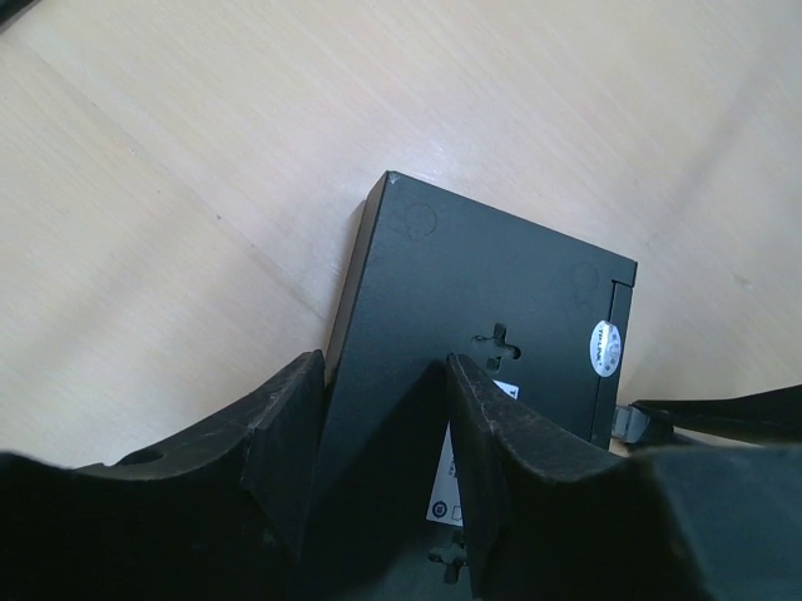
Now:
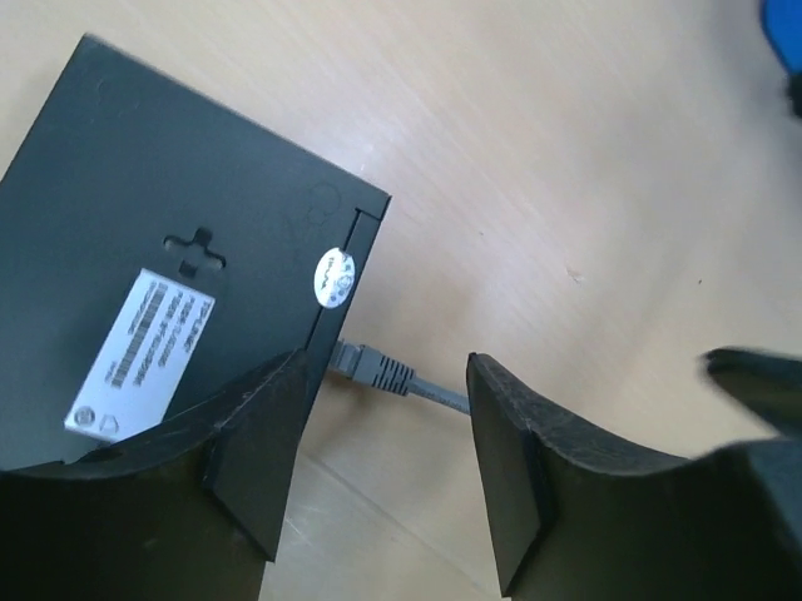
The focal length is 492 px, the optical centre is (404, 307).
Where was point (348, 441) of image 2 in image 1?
hidden
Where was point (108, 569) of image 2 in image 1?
on the gripper
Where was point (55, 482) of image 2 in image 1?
on the gripper
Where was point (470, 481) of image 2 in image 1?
hidden
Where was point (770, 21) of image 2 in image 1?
out of view
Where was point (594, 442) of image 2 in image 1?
on the gripper
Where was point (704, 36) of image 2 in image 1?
out of view
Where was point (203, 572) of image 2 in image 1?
on the gripper
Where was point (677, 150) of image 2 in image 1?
out of view
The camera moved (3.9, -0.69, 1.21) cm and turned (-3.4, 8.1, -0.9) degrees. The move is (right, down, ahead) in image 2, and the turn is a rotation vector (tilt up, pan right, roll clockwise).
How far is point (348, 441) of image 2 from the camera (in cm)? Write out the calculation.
In image 1: hidden, so can't triangulate
Depth ≈ 18.2 cm
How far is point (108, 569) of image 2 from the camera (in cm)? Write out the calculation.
In image 1: it moves with the camera, so can't triangulate
Depth ≈ 5.7 cm
